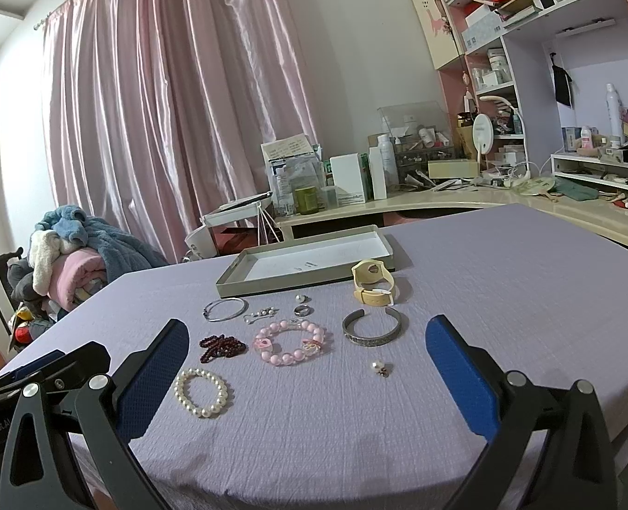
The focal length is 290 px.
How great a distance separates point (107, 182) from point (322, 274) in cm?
150.4

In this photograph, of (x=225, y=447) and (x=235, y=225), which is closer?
(x=225, y=447)

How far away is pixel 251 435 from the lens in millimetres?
200

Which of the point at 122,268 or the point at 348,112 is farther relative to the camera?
the point at 348,112

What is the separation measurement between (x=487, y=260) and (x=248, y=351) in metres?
0.372

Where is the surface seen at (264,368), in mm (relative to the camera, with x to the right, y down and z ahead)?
(-52, 121, 285)

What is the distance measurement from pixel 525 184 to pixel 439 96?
725 millimetres

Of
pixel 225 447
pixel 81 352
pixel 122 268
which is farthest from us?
pixel 122 268

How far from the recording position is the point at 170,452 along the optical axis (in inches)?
7.13

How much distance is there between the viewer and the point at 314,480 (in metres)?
0.153

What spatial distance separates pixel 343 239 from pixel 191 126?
1060 millimetres

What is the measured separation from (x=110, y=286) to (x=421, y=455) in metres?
0.844

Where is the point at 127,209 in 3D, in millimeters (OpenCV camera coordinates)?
(-1037, -240, 1329)

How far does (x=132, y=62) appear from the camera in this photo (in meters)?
1.060

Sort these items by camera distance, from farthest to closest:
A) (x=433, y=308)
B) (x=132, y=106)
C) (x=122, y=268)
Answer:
(x=132, y=106)
(x=122, y=268)
(x=433, y=308)

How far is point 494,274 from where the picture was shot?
1.146 ft

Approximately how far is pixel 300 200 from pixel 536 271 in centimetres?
82.7

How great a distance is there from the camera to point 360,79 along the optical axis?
119.2cm

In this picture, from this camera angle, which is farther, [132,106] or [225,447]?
[132,106]

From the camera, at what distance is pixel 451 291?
1.129 ft

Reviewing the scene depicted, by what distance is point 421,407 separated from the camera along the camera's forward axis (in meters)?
0.195

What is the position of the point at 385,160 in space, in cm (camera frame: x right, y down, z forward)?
(31.2, -40.7, 116.5)

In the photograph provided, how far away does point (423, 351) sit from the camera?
10.12 inches
